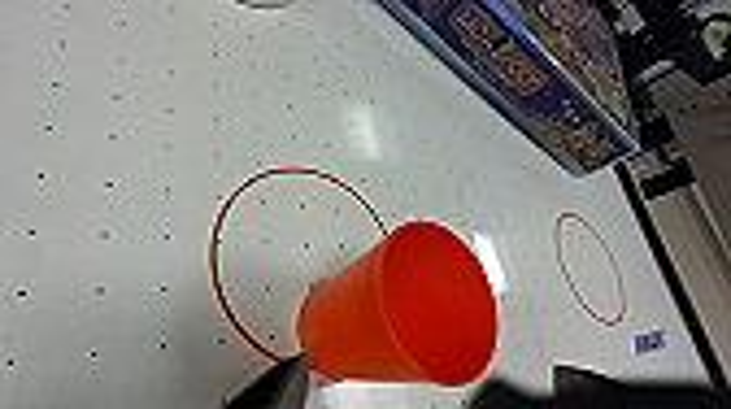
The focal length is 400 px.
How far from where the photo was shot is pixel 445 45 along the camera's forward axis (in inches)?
16.22

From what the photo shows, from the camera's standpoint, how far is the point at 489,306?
0.187 metres

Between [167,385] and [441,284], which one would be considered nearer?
[167,385]

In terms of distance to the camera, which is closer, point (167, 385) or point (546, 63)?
point (167, 385)

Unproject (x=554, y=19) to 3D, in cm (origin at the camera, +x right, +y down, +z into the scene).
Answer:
(22.8, -22.3, 47.5)

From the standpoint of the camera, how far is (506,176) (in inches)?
16.21

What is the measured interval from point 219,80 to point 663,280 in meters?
0.614

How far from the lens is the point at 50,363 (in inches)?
6.02

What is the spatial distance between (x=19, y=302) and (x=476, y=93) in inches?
16.76

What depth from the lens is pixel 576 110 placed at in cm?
43.7

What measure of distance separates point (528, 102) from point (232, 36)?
0.320m

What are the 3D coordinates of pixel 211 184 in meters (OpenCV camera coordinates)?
(-0.086, -0.011, 0.220)

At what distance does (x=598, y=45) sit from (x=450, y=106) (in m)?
0.302

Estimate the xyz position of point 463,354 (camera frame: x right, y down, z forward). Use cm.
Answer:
(4.5, 6.9, 18.2)

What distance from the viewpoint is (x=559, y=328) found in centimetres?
35.6

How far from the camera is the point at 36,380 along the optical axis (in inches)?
5.87

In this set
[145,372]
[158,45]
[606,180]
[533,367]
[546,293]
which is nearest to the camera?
[145,372]

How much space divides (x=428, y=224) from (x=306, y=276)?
0.087 meters

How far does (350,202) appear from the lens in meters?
0.273

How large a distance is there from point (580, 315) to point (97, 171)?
0.412 metres

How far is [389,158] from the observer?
31.6cm

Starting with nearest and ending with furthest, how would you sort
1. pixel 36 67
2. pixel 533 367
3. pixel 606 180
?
1. pixel 36 67
2. pixel 533 367
3. pixel 606 180
